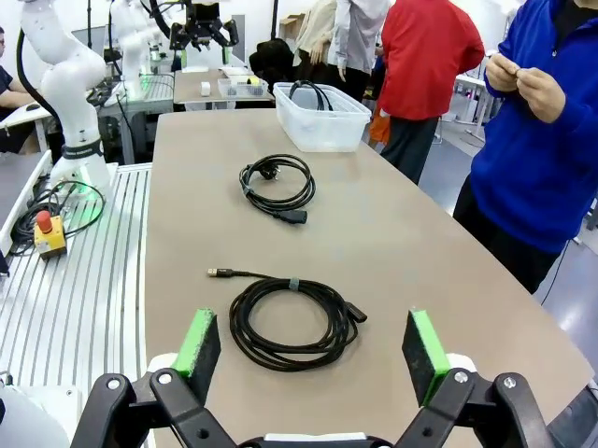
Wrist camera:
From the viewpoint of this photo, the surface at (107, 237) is 730mm away.
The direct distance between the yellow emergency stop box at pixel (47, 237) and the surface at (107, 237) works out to 158mm.
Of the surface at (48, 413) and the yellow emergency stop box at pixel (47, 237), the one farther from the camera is the yellow emergency stop box at pixel (47, 237).
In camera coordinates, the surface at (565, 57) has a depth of 465mm.
